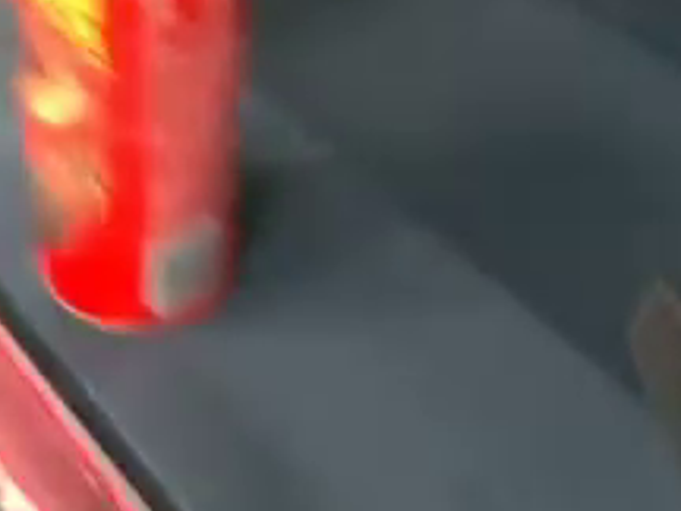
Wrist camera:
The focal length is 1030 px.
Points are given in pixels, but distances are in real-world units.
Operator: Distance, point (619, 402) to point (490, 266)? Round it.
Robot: 3in
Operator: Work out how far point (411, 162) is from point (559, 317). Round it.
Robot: 4in
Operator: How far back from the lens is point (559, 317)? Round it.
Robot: 15in
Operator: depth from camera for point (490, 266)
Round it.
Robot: 15in
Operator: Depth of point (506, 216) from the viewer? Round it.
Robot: 16in
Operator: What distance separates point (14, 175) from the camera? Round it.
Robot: 15in
